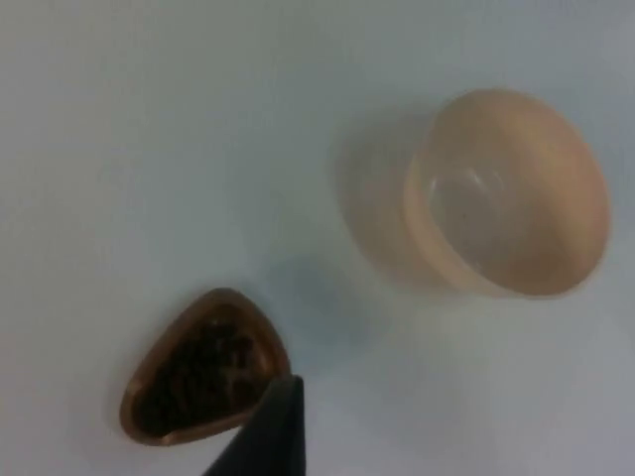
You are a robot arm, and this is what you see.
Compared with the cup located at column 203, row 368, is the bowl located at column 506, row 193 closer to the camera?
no

